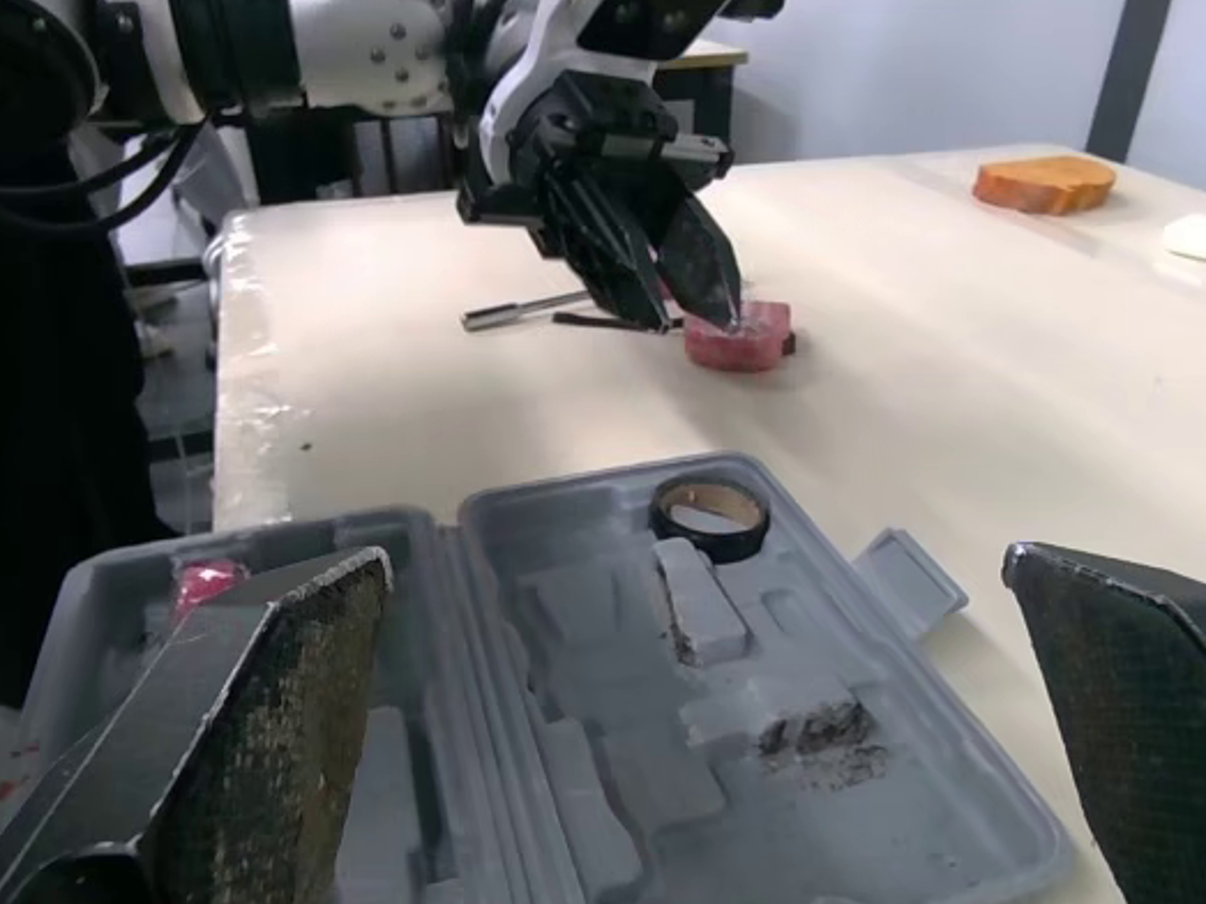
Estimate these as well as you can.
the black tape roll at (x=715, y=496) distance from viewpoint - 33.5 cm
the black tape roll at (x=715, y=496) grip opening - 4.4 cm
